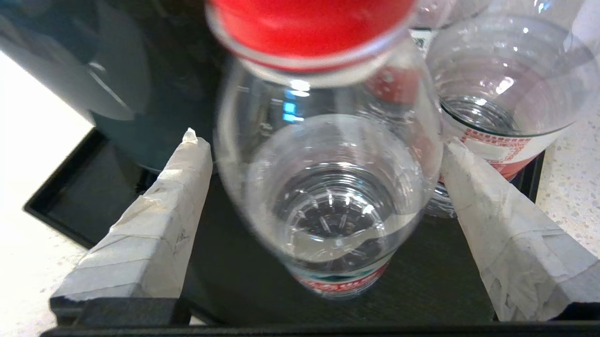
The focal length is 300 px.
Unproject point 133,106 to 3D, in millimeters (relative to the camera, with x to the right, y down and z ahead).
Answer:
(-95, -36, 168)

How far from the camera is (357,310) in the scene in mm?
186

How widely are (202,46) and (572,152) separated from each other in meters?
0.257

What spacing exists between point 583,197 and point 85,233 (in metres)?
0.351

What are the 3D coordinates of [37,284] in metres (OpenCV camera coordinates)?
(-0.181, 0.079, 0.204)

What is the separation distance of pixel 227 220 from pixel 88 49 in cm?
13.3

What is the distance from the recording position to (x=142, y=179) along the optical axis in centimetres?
23.8

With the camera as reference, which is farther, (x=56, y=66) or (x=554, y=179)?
(x=554, y=179)

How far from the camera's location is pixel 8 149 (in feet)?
0.845

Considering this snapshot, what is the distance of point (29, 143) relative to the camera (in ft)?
0.844

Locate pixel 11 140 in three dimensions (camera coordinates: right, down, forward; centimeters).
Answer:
(-25.4, -2.6, 26.1)

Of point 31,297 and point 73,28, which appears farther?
point 31,297

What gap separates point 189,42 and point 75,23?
4.7 centimetres

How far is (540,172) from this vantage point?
20.3 cm

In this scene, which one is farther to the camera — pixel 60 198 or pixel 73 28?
pixel 60 198

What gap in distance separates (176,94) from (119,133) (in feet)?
0.181

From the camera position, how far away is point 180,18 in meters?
0.142

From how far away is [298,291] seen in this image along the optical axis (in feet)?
0.643

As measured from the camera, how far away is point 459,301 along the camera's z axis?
17.8 cm

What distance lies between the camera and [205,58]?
0.544 feet

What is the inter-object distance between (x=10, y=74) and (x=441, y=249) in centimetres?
42.3
